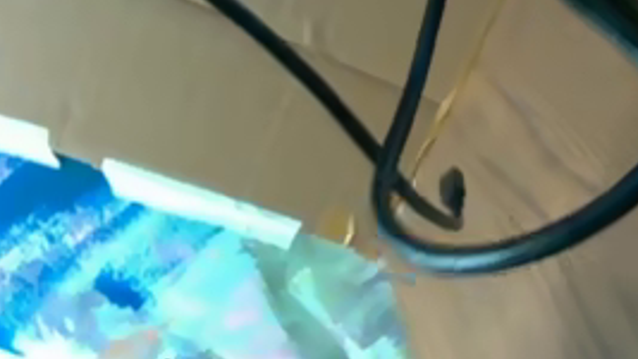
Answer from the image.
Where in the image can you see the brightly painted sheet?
17,264
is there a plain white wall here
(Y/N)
N.
